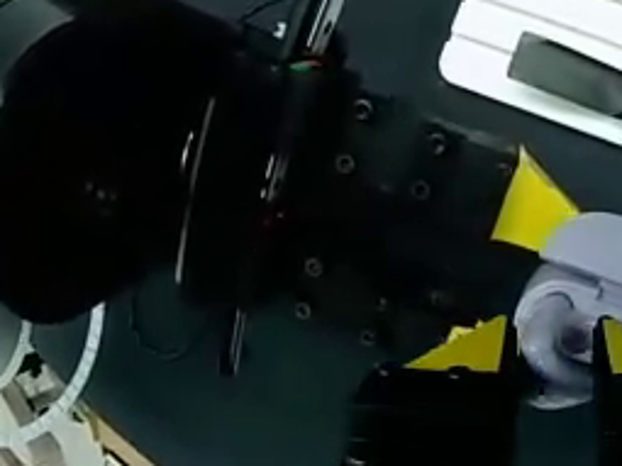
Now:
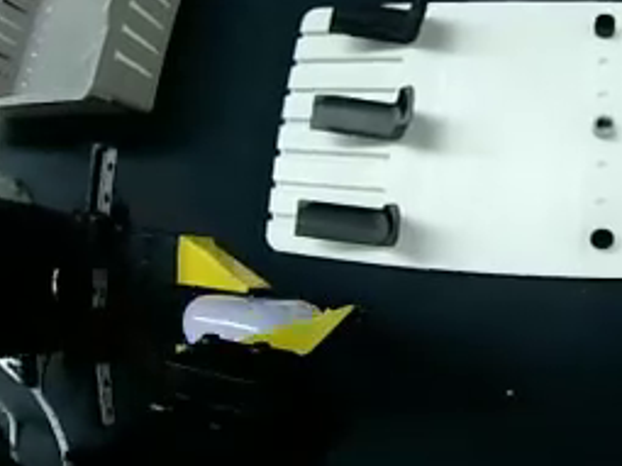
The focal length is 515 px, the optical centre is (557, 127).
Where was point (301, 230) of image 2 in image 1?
[514, 71]
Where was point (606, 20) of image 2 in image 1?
out of view
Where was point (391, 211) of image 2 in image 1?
out of view
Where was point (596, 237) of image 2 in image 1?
out of view
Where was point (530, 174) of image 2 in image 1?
out of view
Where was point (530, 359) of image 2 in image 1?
out of view
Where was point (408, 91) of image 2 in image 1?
out of view
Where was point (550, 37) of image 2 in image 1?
out of view
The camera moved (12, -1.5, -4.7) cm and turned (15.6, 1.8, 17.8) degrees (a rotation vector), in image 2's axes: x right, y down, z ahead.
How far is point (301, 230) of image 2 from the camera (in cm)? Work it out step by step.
Match in image 1: (514, 71)
Lens distortion: too large to triangulate
Estimated depth ≈ 25.0 cm
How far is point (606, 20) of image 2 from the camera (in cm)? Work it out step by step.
Match in image 1: out of view, so can't triangulate
Estimated depth ≈ 28.9 cm
